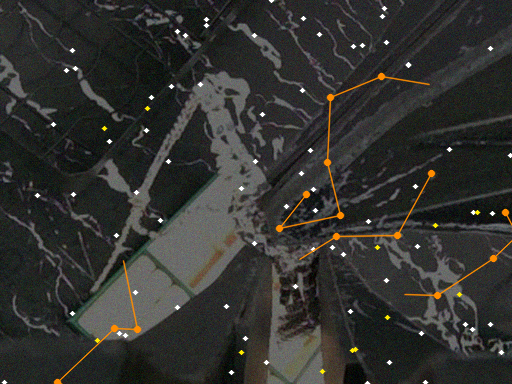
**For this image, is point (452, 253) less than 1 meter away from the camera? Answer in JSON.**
{"estimate": true}

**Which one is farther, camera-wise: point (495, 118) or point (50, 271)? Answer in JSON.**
{"estimate": "point (50, 271)"}

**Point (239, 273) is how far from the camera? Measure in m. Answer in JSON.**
{"estimate_m": 0.112}

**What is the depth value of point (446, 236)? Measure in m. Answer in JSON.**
{"estimate_m": 0.526}

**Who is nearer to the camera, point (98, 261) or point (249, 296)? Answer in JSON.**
{"estimate": "point (249, 296)"}

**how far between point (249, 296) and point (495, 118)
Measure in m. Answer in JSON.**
{"estimate_m": 0.055}

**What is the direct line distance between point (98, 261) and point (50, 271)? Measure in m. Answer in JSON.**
{"estimate_m": 0.032}

